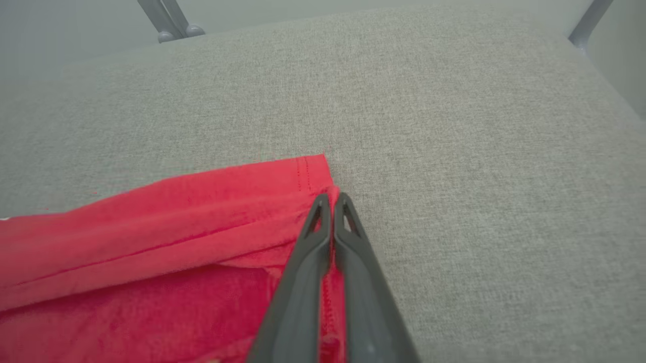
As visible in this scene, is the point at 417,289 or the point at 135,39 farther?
the point at 135,39

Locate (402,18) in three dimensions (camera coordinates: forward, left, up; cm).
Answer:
(25.3, -8.1, 16.7)

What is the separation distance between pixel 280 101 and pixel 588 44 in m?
0.836

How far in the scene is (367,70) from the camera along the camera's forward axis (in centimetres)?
21.0

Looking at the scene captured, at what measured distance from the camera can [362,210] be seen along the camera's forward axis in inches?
5.82

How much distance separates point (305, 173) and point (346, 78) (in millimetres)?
105

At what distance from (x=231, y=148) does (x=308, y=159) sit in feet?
0.201

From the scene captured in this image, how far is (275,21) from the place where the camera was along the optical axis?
53.8cm

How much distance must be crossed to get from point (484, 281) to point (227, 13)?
645 millimetres

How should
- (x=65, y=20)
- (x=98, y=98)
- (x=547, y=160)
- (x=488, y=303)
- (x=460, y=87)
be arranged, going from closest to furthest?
(x=488, y=303)
(x=547, y=160)
(x=460, y=87)
(x=98, y=98)
(x=65, y=20)

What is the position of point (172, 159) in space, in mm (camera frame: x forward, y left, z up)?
(178, 108, 16)

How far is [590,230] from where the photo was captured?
132 mm

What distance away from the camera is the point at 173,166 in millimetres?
175

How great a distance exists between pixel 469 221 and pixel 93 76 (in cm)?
36.3

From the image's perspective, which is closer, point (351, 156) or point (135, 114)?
point (351, 156)

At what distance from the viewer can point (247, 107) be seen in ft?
0.653

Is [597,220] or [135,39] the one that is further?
[135,39]

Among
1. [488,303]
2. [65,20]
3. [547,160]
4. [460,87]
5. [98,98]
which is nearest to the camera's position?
[488,303]

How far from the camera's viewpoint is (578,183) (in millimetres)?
145

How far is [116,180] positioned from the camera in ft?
0.570

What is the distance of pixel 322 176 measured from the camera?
148 millimetres

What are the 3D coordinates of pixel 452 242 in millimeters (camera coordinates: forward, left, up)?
(135, -70, -33)

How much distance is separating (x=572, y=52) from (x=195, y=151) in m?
0.328
